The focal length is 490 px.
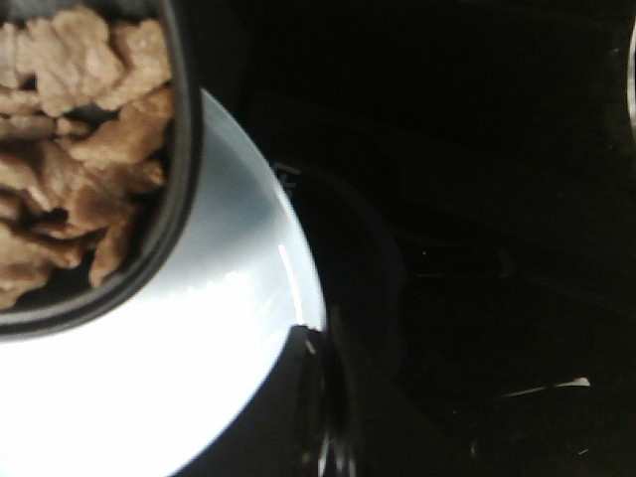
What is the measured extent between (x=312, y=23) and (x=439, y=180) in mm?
88

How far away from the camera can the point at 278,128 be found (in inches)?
8.37

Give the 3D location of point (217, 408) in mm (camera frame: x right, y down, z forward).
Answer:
(-28, 52, 141)

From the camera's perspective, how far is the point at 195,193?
11.7 centimetres

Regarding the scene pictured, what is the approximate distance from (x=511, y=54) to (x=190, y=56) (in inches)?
5.59

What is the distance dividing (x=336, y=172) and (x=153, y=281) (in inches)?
3.60

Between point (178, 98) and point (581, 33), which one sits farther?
point (581, 33)

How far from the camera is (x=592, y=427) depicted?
0.175 m

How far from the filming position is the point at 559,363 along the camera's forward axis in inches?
7.05

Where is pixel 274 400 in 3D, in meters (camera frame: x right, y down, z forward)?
(-0.007, 0.028, 0.080)

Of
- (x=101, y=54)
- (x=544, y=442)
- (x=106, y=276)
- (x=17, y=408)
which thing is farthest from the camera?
(x=544, y=442)

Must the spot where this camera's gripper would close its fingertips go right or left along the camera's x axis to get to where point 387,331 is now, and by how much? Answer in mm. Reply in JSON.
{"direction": "right", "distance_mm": 26}

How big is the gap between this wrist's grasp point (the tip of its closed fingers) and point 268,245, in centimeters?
3.3

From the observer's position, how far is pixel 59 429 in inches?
5.99

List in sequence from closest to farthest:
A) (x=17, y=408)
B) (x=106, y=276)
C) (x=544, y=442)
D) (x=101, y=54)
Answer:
(x=101, y=54), (x=106, y=276), (x=17, y=408), (x=544, y=442)

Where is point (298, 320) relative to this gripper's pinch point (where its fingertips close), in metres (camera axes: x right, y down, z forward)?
(-0.007, -0.007, 0.012)

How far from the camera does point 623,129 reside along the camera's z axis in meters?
0.178

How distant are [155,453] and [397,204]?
122mm

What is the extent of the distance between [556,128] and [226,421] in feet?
0.507

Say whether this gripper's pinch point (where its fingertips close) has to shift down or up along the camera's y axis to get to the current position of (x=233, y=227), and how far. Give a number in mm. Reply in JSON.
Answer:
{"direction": "up", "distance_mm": 32}

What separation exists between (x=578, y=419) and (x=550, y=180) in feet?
0.285

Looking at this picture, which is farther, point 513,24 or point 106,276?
point 513,24

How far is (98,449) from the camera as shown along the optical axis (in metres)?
0.149

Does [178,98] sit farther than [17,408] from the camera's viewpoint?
No

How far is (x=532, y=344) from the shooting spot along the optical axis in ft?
0.598

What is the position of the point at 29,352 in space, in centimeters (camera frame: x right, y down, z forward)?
(-8.6, 3.8, 14.9)

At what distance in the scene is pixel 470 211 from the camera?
0.191 m
